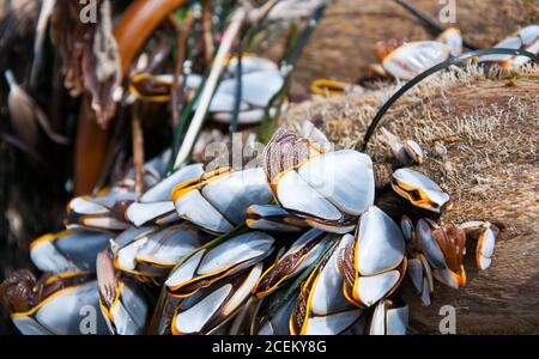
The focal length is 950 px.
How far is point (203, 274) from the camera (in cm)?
26.7
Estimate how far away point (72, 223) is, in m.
0.307
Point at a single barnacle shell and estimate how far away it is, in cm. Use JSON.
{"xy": [218, 262], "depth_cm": 26.9}
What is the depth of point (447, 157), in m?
0.272
